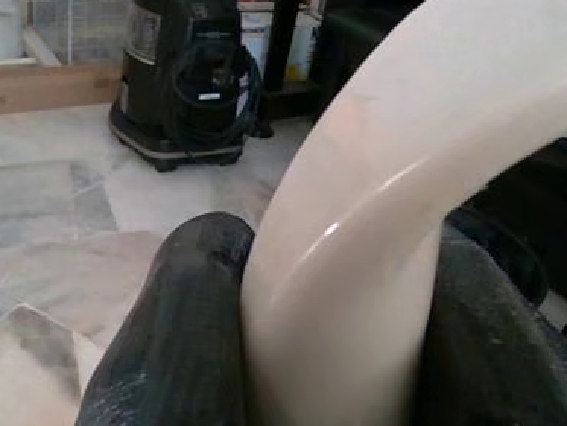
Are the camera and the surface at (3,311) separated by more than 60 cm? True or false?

true

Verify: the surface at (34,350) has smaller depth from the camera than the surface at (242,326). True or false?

false

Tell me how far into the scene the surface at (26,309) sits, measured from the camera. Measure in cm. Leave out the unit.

103

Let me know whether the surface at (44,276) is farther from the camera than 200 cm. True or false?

false

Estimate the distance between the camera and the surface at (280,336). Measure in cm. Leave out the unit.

6

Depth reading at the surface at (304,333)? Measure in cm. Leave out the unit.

6

